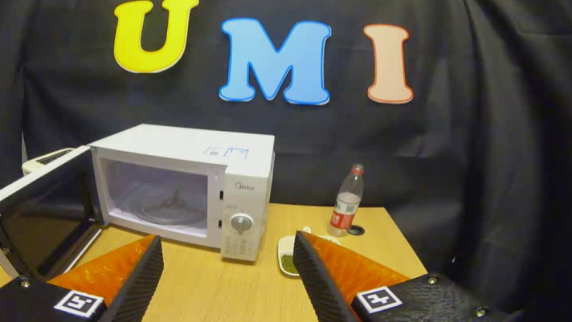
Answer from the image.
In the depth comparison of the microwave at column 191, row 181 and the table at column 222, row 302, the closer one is the table.
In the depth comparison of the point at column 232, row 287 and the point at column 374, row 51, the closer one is the point at column 232, row 287.
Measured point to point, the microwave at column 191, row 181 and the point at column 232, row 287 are 29.8cm apart.
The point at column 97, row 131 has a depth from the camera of 76.7cm.
